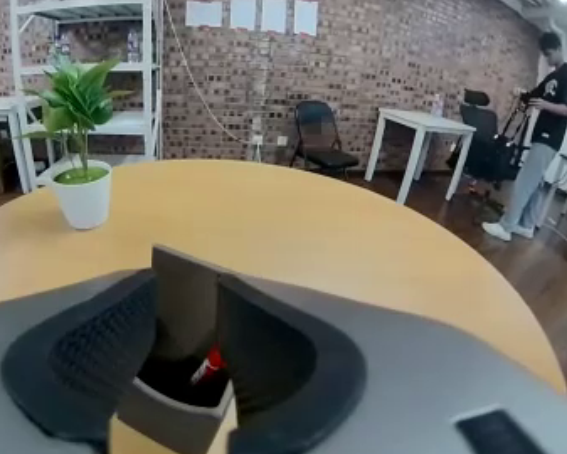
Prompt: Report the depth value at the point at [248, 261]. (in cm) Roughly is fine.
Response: 40

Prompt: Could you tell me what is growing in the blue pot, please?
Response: The pot is white; it holds a leafy green plant.

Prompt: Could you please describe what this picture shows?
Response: A dark two-fingered gripper is held over an open container on a round wooden table with a potted plant, in a room with a brick wall where a person stands at the right.

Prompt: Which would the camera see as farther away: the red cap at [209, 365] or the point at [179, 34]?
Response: point at [179, 34]

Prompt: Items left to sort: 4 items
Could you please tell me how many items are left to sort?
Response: There are 4 items left to sort.

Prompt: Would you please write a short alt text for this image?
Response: Gripper's view of a round table in a brick-walled room.

